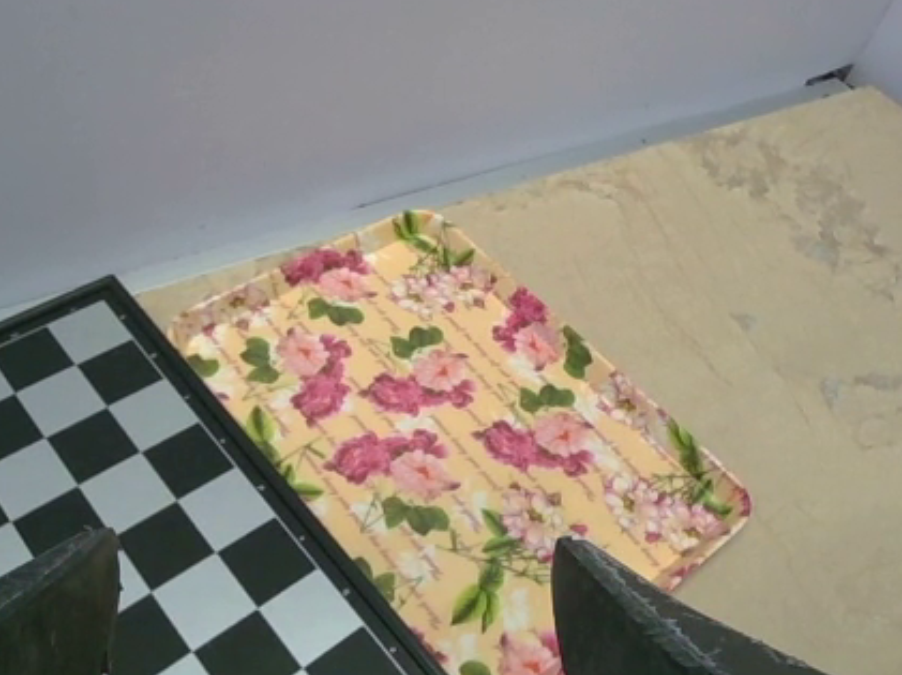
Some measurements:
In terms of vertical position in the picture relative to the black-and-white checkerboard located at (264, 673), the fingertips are further up.
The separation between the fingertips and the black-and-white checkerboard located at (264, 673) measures 24 centimetres.
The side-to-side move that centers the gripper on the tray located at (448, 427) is 5 centimetres to the right.
